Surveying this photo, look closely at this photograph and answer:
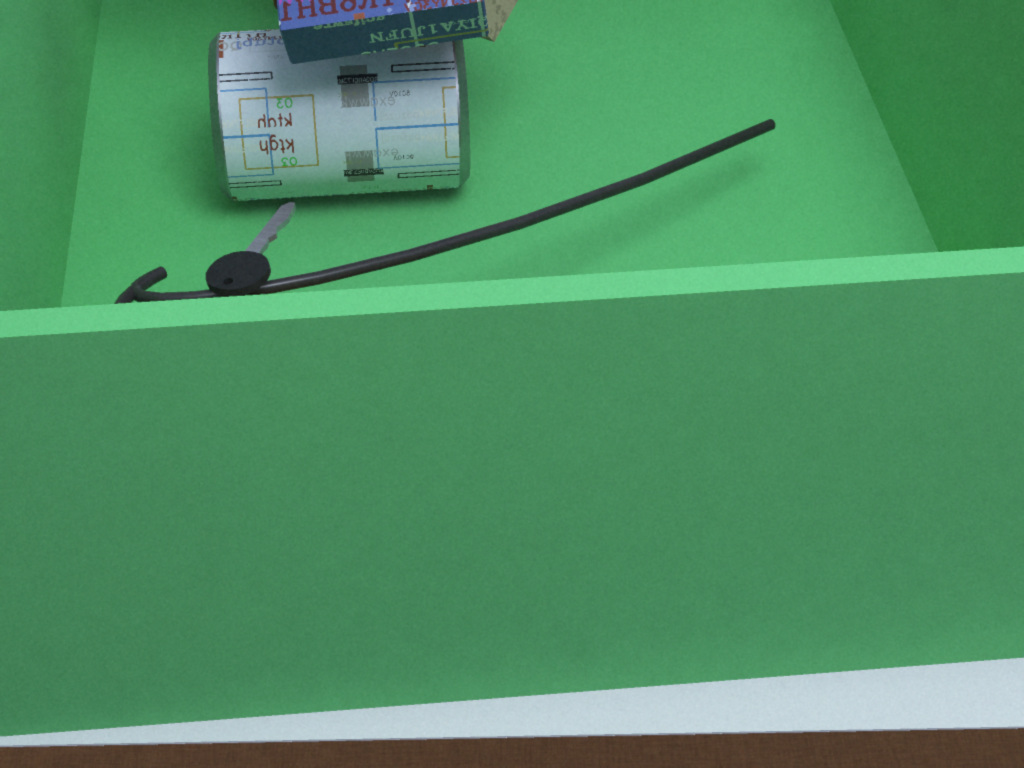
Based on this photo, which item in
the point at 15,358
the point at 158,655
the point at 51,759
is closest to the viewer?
the point at 15,358

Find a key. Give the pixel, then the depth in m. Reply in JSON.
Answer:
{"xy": [248, 263], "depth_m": 0.725}

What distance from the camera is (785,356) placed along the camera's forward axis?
0.566 metres

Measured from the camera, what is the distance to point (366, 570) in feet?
1.994

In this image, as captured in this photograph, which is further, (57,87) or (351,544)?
(57,87)

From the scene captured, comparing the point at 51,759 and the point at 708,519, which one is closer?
the point at 708,519

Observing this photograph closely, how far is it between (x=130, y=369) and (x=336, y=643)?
13.2 centimetres

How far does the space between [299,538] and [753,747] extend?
0.922 m

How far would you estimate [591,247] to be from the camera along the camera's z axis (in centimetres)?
84.1

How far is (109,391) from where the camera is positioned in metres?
0.550

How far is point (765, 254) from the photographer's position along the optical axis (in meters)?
0.836

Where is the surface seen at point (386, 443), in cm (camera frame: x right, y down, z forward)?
(-3.7, 1.8, 57.3)

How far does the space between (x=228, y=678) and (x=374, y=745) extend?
2.764ft

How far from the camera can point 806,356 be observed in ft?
1.858

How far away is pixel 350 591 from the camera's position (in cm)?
61.3

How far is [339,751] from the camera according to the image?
1.455 m

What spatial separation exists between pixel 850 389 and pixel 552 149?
0.350 meters

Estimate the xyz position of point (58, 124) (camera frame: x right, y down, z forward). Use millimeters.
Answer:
(-197, -113, 838)
